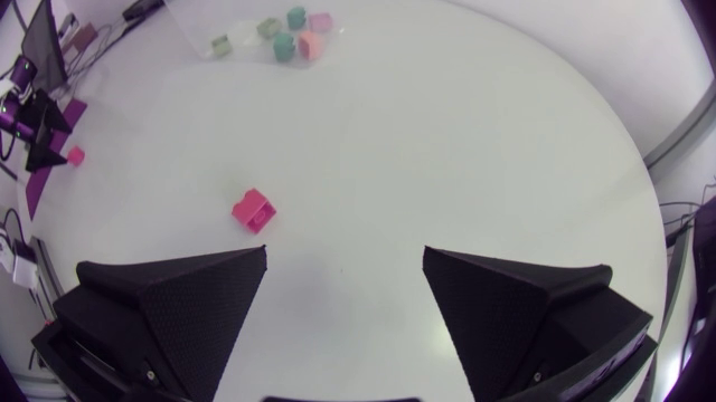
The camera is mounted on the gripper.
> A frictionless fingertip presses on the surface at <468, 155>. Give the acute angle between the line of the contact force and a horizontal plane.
Roughly 90 deg
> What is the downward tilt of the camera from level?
Roughly 68 deg
